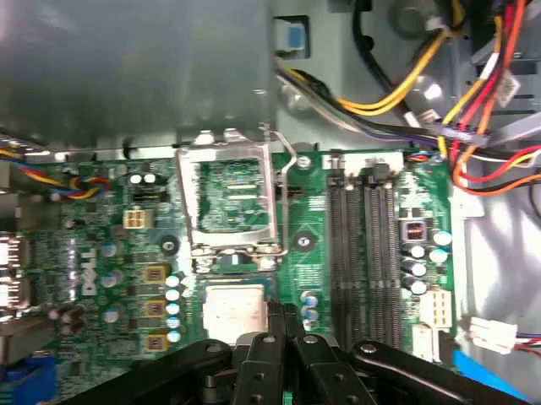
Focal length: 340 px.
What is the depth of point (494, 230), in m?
0.194
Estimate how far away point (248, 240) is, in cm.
18.3
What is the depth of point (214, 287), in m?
0.181
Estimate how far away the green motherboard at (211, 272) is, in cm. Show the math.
Physical size ≈ 23.7 cm
Edges: (32, 282), (451, 261)
Apparent size = √((451 − 32)² + (282 − 261)²) = 420 px
Distance = focal length × physical size / apparent size = 340 × 23.7 / 420 = 19.2 cm
